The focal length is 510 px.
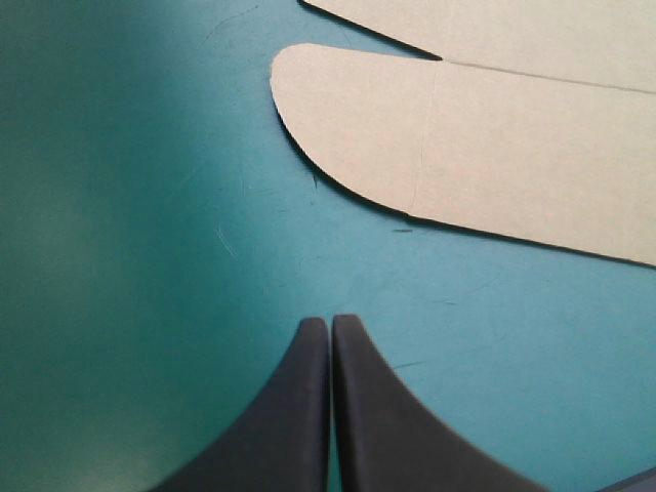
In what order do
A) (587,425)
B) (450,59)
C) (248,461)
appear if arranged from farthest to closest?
(450,59) > (587,425) > (248,461)

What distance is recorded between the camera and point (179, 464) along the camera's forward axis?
0.210 meters

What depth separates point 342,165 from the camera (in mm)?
263

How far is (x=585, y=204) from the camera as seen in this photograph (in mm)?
254

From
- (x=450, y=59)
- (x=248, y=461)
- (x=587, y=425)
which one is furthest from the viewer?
(x=450, y=59)

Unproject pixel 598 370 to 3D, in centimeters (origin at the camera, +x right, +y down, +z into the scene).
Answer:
(11.9, 6.5, 22.3)

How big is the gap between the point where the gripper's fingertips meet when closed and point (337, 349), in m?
0.022

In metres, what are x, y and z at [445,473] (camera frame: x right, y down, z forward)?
(0.014, 0.030, 0.061)

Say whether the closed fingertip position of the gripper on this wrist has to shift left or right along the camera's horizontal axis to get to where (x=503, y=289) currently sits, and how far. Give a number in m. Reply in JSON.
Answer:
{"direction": "right", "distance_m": 0.082}

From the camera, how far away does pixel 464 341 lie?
22.8 centimetres

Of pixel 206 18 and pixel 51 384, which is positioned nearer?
pixel 51 384

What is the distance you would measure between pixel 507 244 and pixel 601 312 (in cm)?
5.0

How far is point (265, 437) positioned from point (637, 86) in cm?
29.5

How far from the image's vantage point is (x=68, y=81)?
28.6 cm

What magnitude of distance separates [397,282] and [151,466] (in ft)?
0.429

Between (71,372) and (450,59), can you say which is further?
(450,59)

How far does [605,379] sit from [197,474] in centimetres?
21.4

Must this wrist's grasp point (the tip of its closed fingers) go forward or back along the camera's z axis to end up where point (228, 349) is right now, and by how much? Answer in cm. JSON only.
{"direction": "forward", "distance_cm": 10.8}

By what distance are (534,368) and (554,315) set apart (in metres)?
0.027

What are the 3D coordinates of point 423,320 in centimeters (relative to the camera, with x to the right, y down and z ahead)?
(4.6, 4.6, 23.2)

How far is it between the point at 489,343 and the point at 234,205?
137 millimetres

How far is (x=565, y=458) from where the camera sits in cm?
21.0

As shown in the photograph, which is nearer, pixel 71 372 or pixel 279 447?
pixel 279 447

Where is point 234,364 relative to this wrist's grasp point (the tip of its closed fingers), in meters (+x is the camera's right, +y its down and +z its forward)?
(-0.041, 0.032, 0.105)

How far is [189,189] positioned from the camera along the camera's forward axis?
0.259 metres

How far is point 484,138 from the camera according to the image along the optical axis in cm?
26.9

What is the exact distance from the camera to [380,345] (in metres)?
0.228
